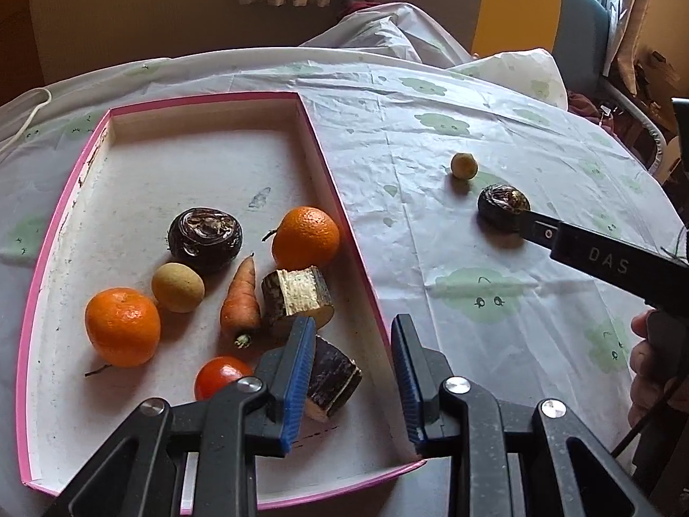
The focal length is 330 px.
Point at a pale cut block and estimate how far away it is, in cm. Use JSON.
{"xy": [297, 295], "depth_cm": 14.6}
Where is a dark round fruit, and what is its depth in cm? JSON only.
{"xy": [205, 232], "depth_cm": 16.6}
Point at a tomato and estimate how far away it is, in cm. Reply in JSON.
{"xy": [219, 376], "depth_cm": 11.9}
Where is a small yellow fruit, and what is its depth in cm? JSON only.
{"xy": [463, 166], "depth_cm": 26.8}
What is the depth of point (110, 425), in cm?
10.6
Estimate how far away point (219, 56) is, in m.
0.342
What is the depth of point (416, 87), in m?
0.389
